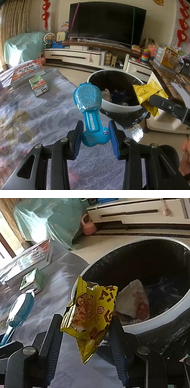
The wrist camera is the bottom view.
In camera coordinates, the crumpled yellow snack wrapper at (90, 315) has a depth of 0.12 metres.
Along the camera's viewing axis, the point at (48, 364) is 0.08 metres out.
The estimated depth of the point at (11, 253) from the camera is 2.29 metres.
In this image, the depth of the point at (105, 333) is roughly 0.11 metres.
From the viewpoint of this photo, the point at (168, 245) is 0.25 metres away.
The point at (30, 245) and the crumpled yellow snack wrapper at (90, 315) sit about 2.41 metres from each other.
Comparing the point at (30, 245) with the point at (28, 203), the object at greater depth is the point at (30, 245).
